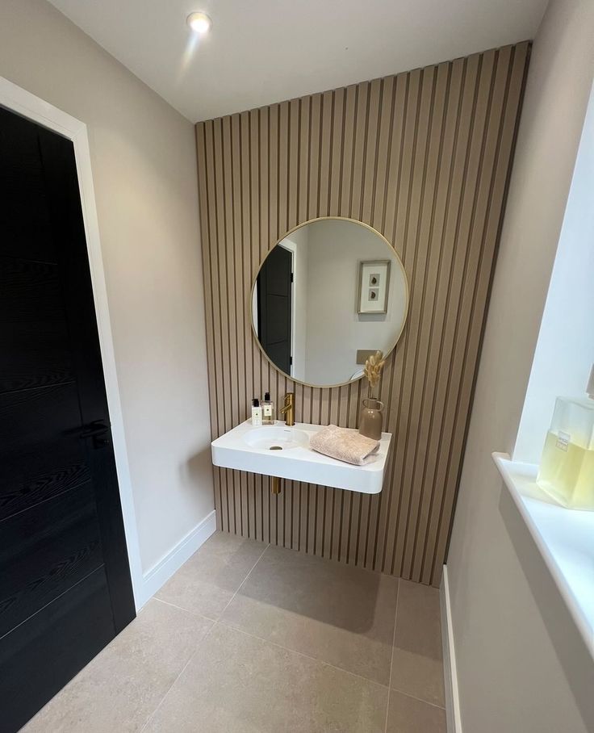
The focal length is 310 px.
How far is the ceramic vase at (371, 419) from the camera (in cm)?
151.2
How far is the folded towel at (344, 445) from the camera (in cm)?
140.2
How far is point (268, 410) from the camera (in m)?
1.759
